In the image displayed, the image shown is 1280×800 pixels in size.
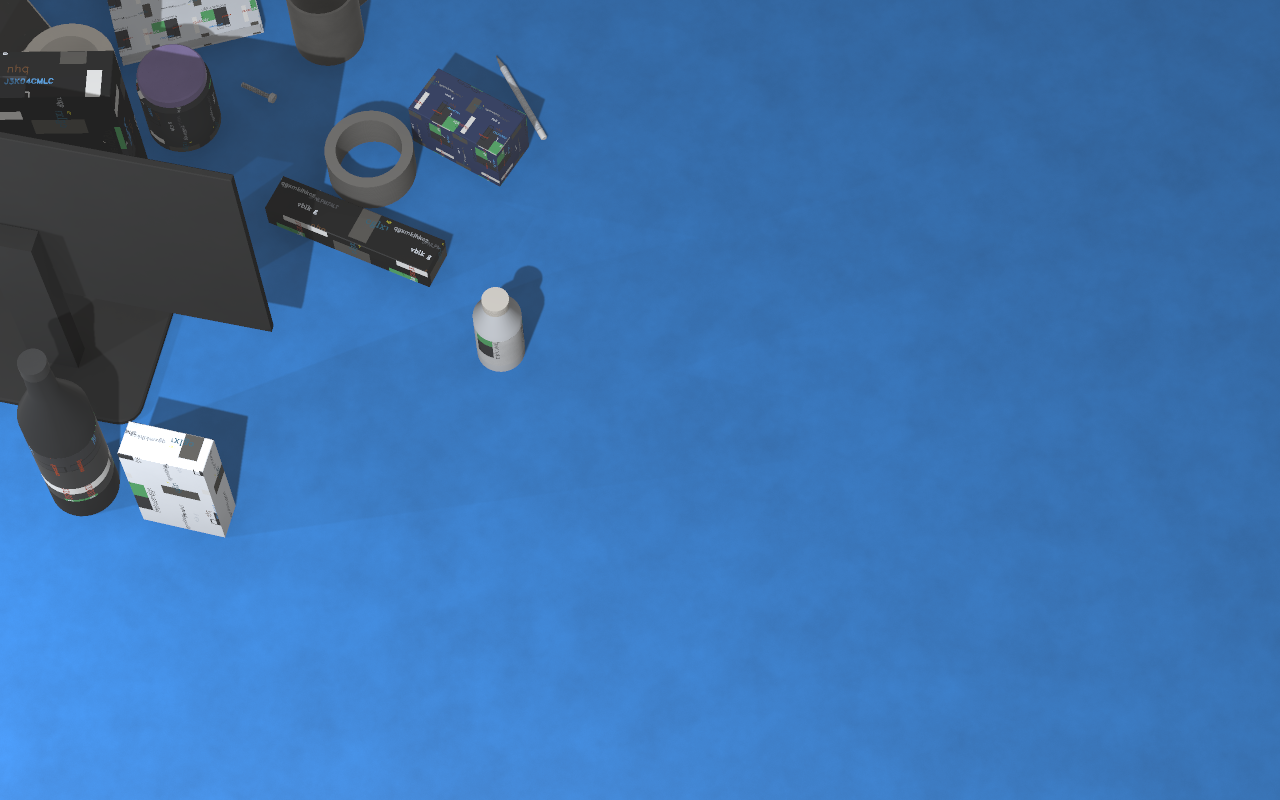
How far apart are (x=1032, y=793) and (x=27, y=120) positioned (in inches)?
50.32

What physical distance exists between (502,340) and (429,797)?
0.507m

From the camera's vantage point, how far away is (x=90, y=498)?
10.644 feet

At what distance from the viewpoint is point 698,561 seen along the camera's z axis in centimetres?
324.7

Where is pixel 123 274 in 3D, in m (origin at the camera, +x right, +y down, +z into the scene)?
(-0.544, -0.132, 3.167)

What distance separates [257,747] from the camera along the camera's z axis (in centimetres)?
316.1

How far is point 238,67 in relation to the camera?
3528mm

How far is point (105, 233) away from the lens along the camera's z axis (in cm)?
308.9

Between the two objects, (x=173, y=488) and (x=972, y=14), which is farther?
(x=972, y=14)

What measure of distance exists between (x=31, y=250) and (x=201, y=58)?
0.402m

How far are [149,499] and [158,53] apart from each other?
53.5 centimetres

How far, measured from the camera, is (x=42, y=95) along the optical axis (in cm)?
316.3

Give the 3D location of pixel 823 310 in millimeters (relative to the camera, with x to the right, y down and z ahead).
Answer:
(206, -101, 3378)

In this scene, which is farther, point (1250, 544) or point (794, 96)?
point (794, 96)

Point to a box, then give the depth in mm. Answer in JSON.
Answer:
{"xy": [356, 231], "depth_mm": 3388}

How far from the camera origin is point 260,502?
3.284m

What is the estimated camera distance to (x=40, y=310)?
3230 mm

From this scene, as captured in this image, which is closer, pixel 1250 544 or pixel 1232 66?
pixel 1250 544
